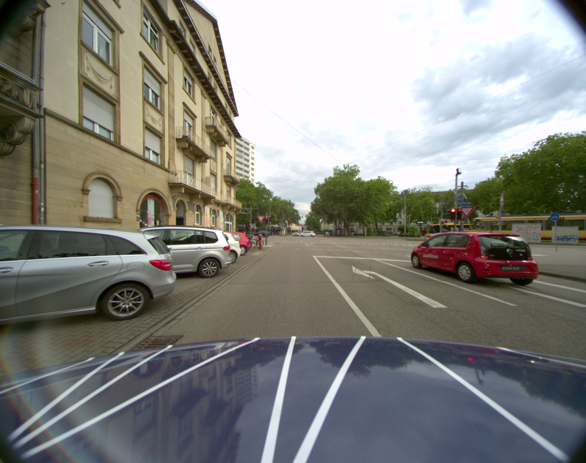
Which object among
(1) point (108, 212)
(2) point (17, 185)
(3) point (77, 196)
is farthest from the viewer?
(1) point (108, 212)

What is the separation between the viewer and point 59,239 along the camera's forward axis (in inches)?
125

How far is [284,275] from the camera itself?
7887 millimetres

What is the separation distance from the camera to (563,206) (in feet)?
157

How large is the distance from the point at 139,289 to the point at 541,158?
61143mm

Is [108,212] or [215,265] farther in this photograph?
[108,212]

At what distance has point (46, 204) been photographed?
734 centimetres

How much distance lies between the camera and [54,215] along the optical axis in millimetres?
7540

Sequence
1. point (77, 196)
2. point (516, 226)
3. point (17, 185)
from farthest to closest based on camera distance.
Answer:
point (516, 226) > point (77, 196) > point (17, 185)

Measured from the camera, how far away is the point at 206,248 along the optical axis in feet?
21.5

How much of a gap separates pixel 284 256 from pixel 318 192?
59.9 metres

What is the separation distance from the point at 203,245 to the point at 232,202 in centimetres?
2000

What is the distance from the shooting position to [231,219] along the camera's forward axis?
94.9 ft

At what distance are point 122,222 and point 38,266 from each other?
907 centimetres

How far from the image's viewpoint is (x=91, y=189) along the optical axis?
9.12 meters

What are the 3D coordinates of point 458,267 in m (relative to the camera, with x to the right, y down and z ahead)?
(4.81, 0.98, 6.03)

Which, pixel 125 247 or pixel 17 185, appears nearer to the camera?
pixel 125 247

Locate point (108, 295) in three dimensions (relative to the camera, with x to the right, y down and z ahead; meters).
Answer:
(-2.98, 0.98, 3.29)

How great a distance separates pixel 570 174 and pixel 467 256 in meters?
53.9

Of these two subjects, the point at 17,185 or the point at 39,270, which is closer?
the point at 39,270

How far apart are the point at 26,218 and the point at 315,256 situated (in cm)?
1194

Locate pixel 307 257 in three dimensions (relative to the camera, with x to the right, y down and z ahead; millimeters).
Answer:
(819, 1432, 12341)

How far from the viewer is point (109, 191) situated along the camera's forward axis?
998 centimetres
